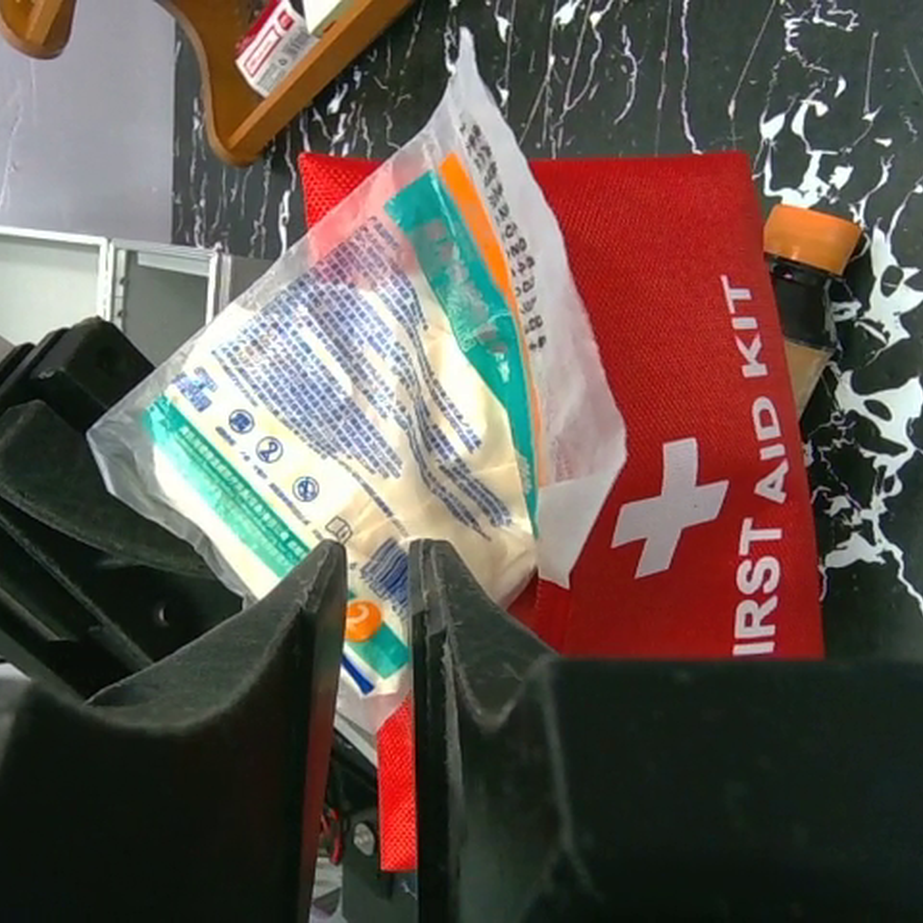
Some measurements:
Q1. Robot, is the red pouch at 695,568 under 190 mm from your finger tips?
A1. Yes.

